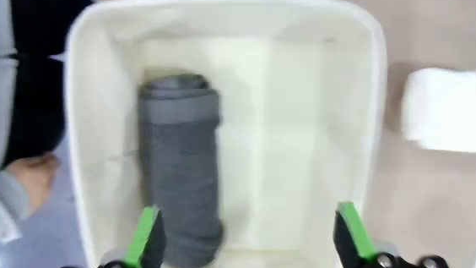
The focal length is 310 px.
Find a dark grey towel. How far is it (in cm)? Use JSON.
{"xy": [179, 106], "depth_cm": 26.4}
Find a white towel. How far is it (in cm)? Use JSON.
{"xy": [460, 112], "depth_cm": 25.9}
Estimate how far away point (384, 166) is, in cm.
34.6
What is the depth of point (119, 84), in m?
0.264
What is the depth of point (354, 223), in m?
0.123
